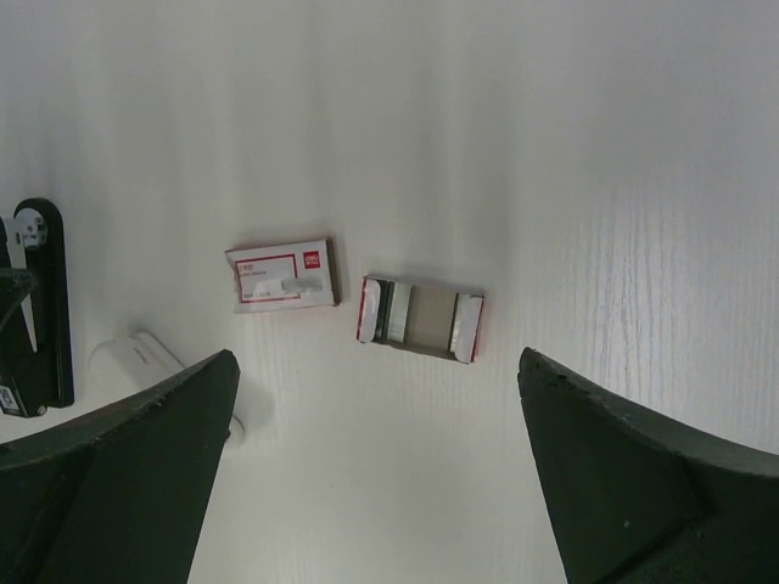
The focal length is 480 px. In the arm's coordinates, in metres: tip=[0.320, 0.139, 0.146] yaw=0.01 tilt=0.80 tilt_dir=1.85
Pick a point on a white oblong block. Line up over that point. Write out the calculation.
White oblong block: pixel (145, 357)
Where the gripper would land: (439, 308)
Gap right in the picture ≈ -0.188 m
Gap up in the picture ≈ -0.038 m
Picture right, in the arm's axes = (cos(yaw), sin(yaw)) = (cos(0.01), sin(0.01)) = (1.000, 0.010)
Picture up, in the arm's axes = (-sin(yaw), cos(yaw)) = (-0.010, 1.000)
Move = gap right · picture right + gap up · picture up = -0.188 · (1.000, 0.010) + (-0.038) · (-0.010, 1.000) = (-0.188, -0.040) m
Target = tip + move = (0.320, 0.139) + (-0.188, -0.040) = (0.132, 0.099) m
Distance to move = √((-0.188)² + (-0.040)²) = 0.192 m
Lined up already (within 0.02 m)? 0.192 ≥ 0.02, so no
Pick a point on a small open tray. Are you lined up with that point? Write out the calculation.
Small open tray: pixel (419, 319)
Where the gripper would land: (439, 308)
Gap right in the picture ≈ -0.011 m
Gap up in the picture ≈ -0.007 m
Picture right, in the arm's axes = (cos(yaw), sin(yaw)) = (cos(0.01), sin(0.01)) = (1.000, 0.010)
Picture up, in the arm's axes = (-sin(yaw), cos(yaw)) = (-0.010, 1.000)
Move = gap right · picture right + gap up · picture up = -0.011 · (1.000, 0.010) + (-0.007) · (-0.010, 1.000) = (-0.011, -0.007) m
Target = tip + move = (0.320, 0.139) + (-0.011, -0.007) = (0.309, 0.132) m
Distance to move = √((-0.011)² + (-0.007)²) = 0.013 m
Lined up (within 0.02 m)? 0.013 < 0.02, so yes
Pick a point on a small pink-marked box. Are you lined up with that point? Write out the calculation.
Small pink-marked box: pixel (284, 275)
Where the gripper would land: (439, 308)
Gap right in the picture ≈ -0.091 m
Gap up in the picture ≈ 0.017 m
Picture right, in the arm's axes = (cos(yaw), sin(yaw)) = (cos(0.01), sin(0.01)) = (1.000, 0.010)
Picture up, in the arm's axes = (-sin(yaw), cos(yaw)) = (-0.010, 1.000)
Move = gap right · picture right + gap up · picture up = -0.091 · (1.000, 0.010) + 0.017 · (-0.010, 1.000) = (-0.091, 0.016) m
Target = tip + move = (0.320, 0.139) + (-0.091, 0.016) = (0.229, 0.155) m
Distance to move = √((-0.091)² + 0.016²) = 0.092 m
Lined up (within 0.02 m)? 0.092 ≥ 0.02, so no
